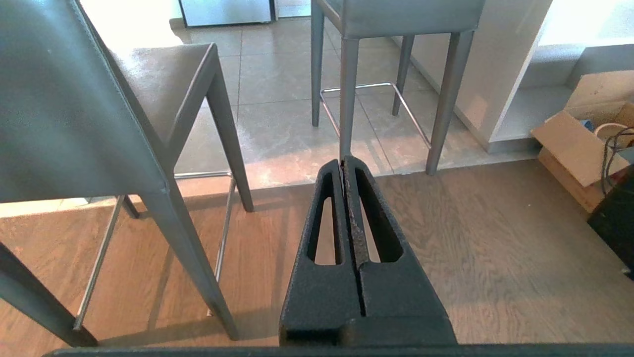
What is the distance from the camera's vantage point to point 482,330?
31.70 inches

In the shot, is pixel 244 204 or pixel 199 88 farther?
pixel 244 204

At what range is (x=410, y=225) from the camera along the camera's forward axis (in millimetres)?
1041

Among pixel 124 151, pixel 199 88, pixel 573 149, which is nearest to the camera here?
pixel 124 151

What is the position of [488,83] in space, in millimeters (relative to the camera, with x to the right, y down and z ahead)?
(613, -357, 1147)

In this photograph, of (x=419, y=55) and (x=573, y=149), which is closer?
(x=573, y=149)

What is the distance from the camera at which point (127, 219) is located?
3.429 feet

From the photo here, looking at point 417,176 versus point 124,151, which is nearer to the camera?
point 124,151

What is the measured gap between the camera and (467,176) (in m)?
1.204

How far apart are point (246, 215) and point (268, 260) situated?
192 mm

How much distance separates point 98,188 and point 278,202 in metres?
0.728

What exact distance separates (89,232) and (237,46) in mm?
1481

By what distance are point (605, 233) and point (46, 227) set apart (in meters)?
1.792

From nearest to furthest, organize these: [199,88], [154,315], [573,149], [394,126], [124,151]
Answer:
[124,151], [199,88], [154,315], [573,149], [394,126]

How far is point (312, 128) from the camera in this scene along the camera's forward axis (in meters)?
1.416

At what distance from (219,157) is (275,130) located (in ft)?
0.914

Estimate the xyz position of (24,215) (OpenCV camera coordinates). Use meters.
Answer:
(-1.001, 0.114, 1.069)

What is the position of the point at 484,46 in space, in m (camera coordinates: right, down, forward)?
(0.597, -0.487, 1.140)

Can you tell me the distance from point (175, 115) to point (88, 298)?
55.9cm

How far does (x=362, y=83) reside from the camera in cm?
172.2

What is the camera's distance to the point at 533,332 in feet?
2.629

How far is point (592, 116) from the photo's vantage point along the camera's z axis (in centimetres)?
116.3

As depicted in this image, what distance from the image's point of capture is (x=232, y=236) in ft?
3.333
